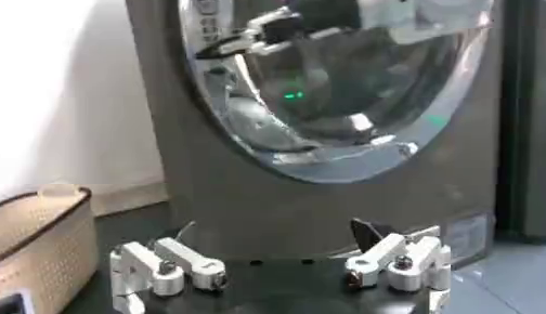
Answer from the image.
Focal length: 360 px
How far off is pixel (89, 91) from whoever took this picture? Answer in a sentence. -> Along the camera's viewing axis, pixel (89, 91) is 126.4 centimetres out.
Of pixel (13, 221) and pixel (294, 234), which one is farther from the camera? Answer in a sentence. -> Of pixel (294, 234) and pixel (13, 221), the more distant from the viewpoint is pixel (13, 221).
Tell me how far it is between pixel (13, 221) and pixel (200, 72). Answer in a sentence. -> In the real scene, pixel (13, 221) and pixel (200, 72) are separated by 87.6 centimetres, point to point.
